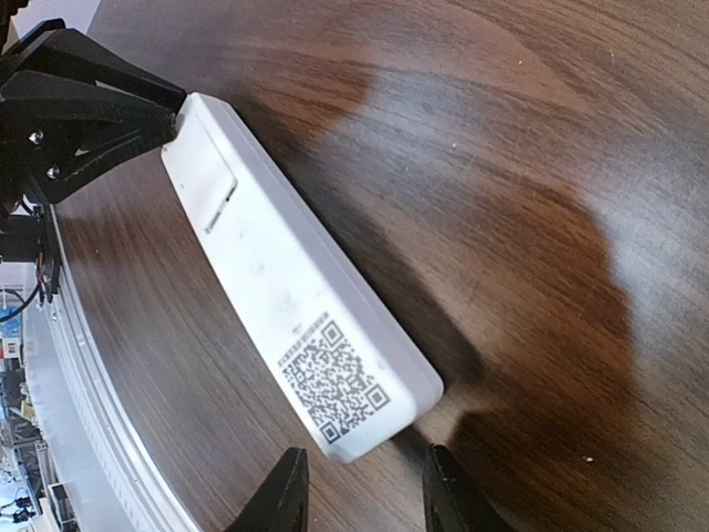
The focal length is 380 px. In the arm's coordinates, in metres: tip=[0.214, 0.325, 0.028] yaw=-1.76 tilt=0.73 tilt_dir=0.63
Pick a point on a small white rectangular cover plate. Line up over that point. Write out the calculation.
Small white rectangular cover plate: pixel (356, 379)
Where the gripper would land: (399, 441)
Gap right in the image ~ 0.000 m
Gap up in the image ~ 0.025 m
Image right, in the arm's axes = (cos(yaw), sin(yaw)) = (cos(-1.76), sin(-1.76)) = (-0.188, -0.982)
Image up, in the arm's axes = (-sin(yaw), cos(yaw)) = (0.982, -0.188)
Move = gap right * image right + gap up * image up = 0.000 * (-0.188, -0.982) + 0.025 * (0.982, -0.188) = (0.025, -0.005) m
Goal = tip + move = (0.214, 0.325) + (0.025, -0.005) = (0.239, 0.320) m
Distance to move = sqrt(0.025**2 + (-0.005)**2) = 0.025 m
Lined up already (within 0.02 m)? 0.025 >= 0.02, so no
